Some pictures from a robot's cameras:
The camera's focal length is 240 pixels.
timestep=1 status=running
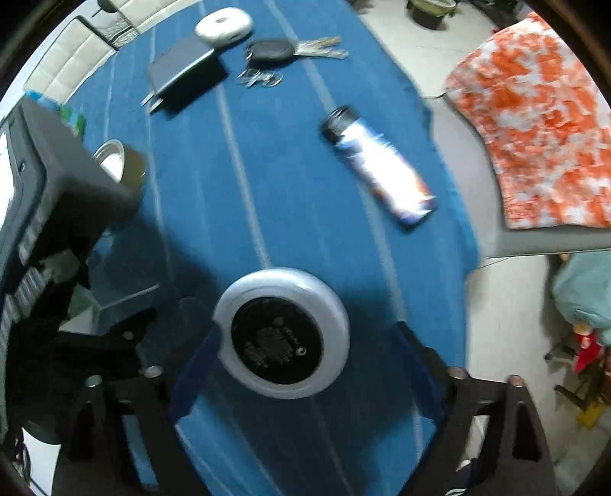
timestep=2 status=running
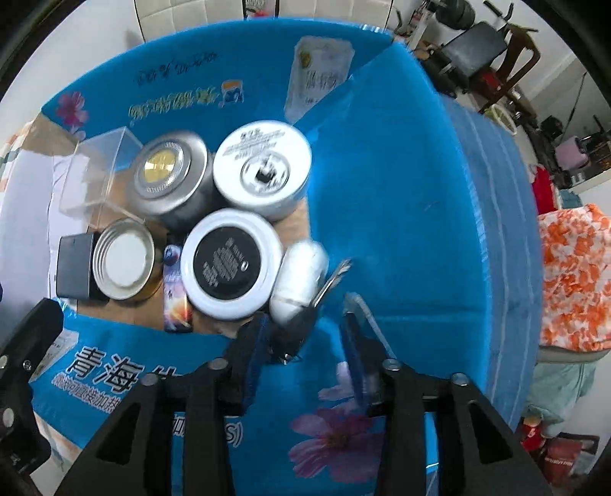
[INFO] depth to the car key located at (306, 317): 0.124 m
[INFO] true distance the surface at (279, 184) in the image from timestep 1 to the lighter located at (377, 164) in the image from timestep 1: 0.063 m
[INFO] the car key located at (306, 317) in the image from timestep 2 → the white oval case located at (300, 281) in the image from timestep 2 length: 0.020 m
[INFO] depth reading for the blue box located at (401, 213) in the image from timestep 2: 0.109 m
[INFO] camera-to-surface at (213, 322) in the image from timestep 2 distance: 0.154 m
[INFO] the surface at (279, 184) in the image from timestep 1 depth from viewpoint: 0.143 m
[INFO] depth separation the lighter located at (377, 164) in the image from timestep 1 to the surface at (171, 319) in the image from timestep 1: 0.028 m
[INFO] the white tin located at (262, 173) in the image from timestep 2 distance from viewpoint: 0.130 m
